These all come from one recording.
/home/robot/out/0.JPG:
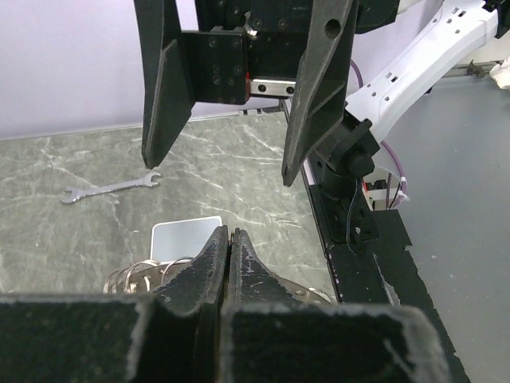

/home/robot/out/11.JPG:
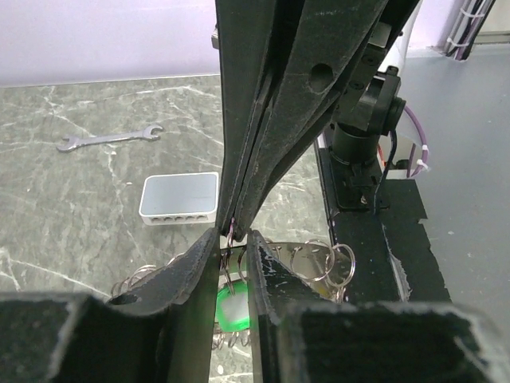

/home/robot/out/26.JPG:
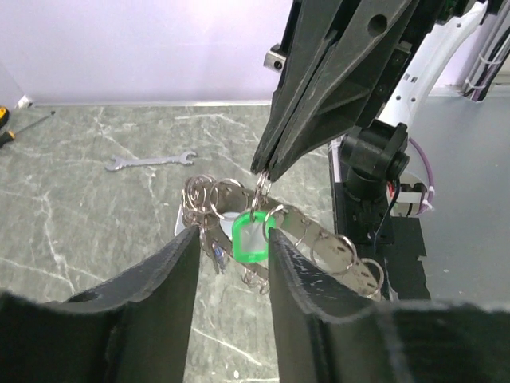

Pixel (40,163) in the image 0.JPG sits 64.2cm from the camera.
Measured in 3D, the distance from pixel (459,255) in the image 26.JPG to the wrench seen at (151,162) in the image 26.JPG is 53.4cm.
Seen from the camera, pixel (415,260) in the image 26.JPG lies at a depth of 49.7cm.
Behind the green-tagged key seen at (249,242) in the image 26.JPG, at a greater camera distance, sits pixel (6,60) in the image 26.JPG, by 57.2cm.
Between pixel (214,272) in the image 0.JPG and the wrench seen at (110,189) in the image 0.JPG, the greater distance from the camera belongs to the wrench seen at (110,189) in the image 0.JPG.
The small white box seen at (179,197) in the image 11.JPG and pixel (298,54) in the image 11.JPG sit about 37.4cm from each other.
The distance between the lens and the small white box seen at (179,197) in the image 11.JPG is 45.9cm.
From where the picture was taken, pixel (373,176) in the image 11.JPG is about 48.2cm away.
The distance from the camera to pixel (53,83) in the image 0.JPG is 66.7cm.
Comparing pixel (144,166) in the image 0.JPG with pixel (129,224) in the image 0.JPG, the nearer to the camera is pixel (129,224) in the image 0.JPG.
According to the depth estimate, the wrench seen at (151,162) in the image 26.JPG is 64.6cm from the camera.
